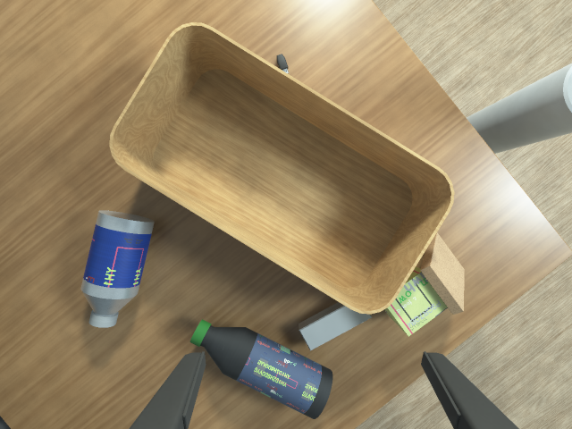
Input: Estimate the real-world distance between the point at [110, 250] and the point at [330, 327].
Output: roughly 277mm
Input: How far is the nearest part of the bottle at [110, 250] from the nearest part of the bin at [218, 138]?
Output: roughly 48mm
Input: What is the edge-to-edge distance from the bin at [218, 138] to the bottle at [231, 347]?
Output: roughly 94mm
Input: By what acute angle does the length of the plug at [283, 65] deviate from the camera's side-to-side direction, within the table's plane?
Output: roughly 71 deg
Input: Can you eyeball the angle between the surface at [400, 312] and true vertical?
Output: roughly 90 deg
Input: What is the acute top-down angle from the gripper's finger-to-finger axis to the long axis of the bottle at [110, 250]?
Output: roughly 77 deg
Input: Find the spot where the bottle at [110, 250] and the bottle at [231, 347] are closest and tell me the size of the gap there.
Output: roughly 87mm
